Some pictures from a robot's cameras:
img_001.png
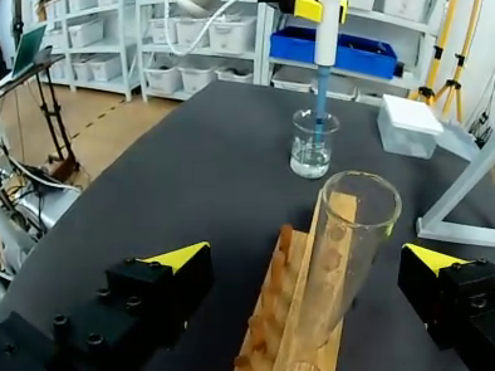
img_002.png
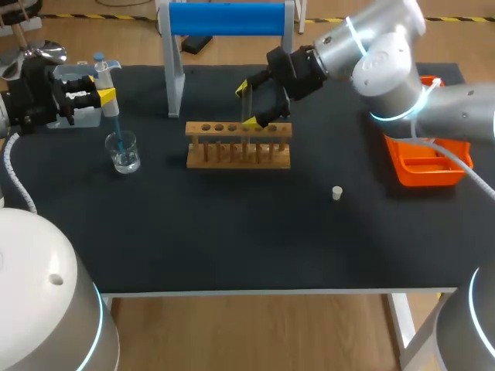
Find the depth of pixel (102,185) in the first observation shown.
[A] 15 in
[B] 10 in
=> A
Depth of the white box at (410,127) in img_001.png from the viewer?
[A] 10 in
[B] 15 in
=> B
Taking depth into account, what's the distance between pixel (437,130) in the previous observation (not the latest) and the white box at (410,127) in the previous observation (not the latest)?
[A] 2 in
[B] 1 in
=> A
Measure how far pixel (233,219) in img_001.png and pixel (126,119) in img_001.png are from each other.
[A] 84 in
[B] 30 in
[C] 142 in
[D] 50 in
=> A
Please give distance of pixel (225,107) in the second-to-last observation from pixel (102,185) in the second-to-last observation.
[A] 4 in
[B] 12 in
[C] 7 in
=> B
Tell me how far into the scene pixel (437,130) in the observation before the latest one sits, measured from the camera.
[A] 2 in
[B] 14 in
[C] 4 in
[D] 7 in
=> B
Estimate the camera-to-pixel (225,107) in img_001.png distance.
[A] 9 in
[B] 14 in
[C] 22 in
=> C
